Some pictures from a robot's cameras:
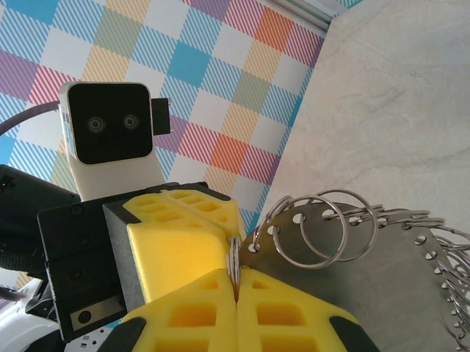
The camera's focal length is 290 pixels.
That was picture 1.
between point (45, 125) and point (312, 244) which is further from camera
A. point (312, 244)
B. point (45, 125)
B. point (45, 125)
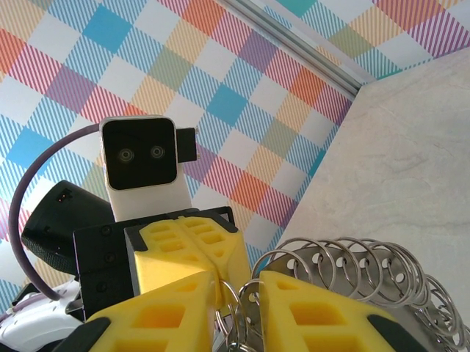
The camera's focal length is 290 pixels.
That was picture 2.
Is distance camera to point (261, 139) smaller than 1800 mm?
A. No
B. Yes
B. Yes
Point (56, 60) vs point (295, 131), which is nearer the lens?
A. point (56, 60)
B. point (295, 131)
A. point (56, 60)
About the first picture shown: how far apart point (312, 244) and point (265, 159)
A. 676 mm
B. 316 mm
A. 676 mm
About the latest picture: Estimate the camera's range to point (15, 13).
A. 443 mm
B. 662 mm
B. 662 mm
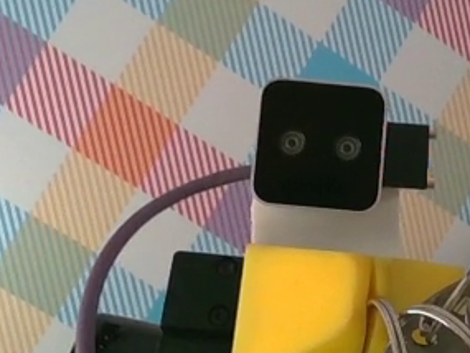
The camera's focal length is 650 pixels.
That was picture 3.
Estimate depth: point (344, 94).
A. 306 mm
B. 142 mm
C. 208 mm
C. 208 mm
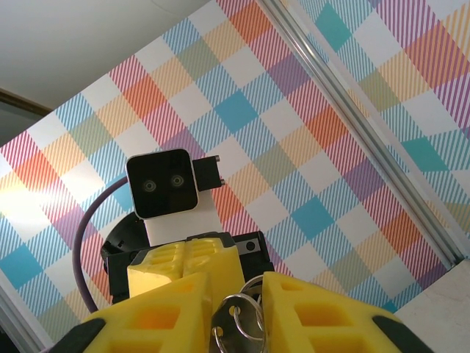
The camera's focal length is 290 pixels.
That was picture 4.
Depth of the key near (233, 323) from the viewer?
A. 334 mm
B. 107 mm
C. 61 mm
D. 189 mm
B. 107 mm
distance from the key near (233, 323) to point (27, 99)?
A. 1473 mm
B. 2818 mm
B. 2818 mm
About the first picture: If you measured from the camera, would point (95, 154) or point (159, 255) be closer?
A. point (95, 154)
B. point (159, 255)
B. point (159, 255)
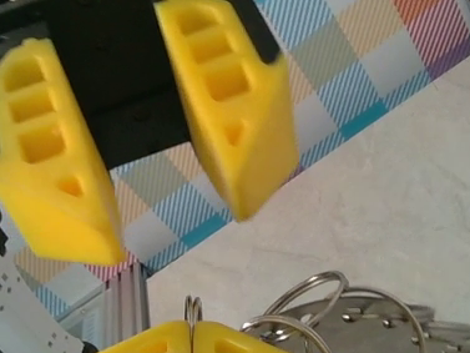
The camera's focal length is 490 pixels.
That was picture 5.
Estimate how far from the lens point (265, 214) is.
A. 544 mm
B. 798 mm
B. 798 mm
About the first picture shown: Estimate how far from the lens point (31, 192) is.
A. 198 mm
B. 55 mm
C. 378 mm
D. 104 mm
A. 198 mm
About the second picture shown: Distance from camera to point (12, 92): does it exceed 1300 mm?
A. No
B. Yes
A. No
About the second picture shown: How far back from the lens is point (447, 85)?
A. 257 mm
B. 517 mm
B. 517 mm
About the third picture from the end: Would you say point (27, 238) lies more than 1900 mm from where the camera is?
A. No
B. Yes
A. No
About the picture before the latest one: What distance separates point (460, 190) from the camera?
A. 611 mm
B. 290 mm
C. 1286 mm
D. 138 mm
A. 611 mm
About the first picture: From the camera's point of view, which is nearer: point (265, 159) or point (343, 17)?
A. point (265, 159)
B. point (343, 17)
B. point (343, 17)
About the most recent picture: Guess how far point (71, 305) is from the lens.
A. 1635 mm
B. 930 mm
B. 930 mm
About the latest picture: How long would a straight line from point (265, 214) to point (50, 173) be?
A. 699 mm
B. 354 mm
A. 699 mm
